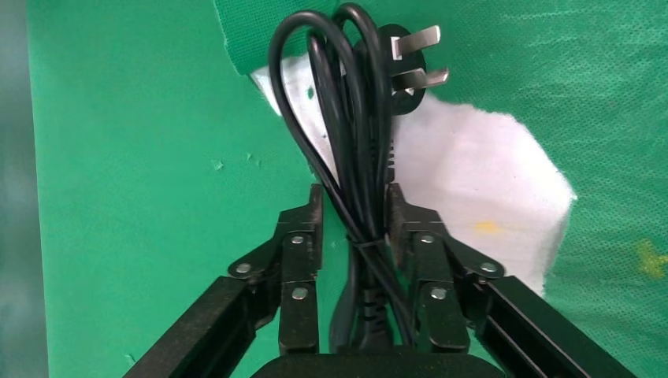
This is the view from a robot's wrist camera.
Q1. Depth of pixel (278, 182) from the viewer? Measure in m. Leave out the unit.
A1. 0.206

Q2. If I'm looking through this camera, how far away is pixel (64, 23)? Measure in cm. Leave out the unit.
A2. 23.9

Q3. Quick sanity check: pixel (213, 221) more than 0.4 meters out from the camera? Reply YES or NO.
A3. NO.

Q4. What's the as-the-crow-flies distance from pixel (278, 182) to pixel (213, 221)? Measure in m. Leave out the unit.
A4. 0.060

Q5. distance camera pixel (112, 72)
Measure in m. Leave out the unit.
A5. 0.233

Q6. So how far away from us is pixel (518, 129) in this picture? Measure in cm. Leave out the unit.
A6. 15.4

